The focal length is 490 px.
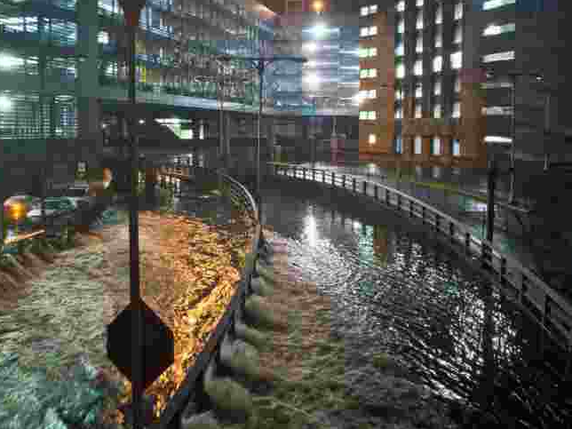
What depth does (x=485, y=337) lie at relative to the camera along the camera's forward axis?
13267 mm

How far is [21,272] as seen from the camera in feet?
58.2

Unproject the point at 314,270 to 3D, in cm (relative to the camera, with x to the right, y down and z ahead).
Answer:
(116, 223, 1980)

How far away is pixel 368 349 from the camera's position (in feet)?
41.3

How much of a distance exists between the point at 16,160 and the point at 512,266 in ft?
126

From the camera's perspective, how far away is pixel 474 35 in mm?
65173

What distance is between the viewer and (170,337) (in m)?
6.30

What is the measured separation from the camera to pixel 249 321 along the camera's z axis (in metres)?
14.2

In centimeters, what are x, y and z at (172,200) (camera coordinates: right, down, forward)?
(-880, -114, 3794)

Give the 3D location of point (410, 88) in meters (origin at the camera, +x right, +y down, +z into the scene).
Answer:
(20.41, -20.65, 78.62)

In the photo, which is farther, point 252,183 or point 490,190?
point 252,183

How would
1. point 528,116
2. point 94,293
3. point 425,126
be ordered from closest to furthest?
1. point 94,293
2. point 528,116
3. point 425,126

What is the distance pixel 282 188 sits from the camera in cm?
4503

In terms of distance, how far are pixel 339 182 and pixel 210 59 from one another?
36636 mm

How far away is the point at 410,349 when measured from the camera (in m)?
12.6

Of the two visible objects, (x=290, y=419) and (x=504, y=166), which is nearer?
(x=290, y=419)

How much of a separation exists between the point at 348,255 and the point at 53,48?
37483mm

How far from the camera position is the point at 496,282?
1720 cm

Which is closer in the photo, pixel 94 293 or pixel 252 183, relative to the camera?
pixel 94 293

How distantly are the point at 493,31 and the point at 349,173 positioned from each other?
31010mm

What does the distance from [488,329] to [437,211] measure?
10674 mm

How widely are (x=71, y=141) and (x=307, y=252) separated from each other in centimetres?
3247

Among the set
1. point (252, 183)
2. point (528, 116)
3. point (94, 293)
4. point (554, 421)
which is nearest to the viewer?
point (554, 421)
